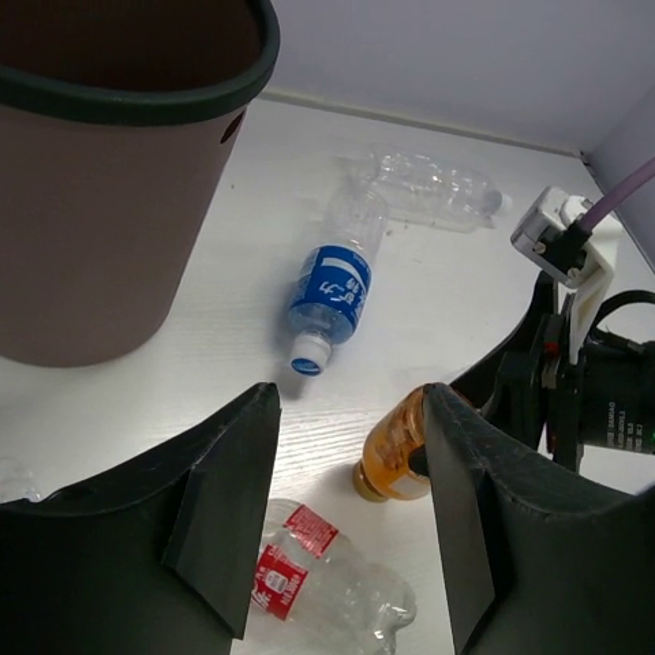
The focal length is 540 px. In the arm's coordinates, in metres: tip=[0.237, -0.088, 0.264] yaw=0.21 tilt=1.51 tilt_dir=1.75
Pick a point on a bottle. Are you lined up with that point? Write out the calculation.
Bottle: at (315, 580)
Where the gripper would land, going straight down: (194, 575)
Gap right in the image ~ 0.066 m
Gap up in the image ~ -0.007 m
Image right, in the arm's axes = (cos(yaw), sin(yaw)) = (cos(0.21), sin(0.21)) = (0.978, 0.208)
Image up, in the arm's axes = (-sin(yaw), cos(yaw)) = (-0.208, 0.978)
Move = gap right * image right + gap up * image up = 0.066 * (0.978, 0.208) + (-0.007) * (-0.208, 0.978) = (0.066, 0.007) m
New position = tip + move = (0.237, -0.088) + (0.066, 0.007) = (0.303, -0.081) m
Distance to move = sqrt(0.066**2 + 0.007**2) = 0.066 m
Lined up (within 0.02 m)? 0.066 >= 0.02, so no
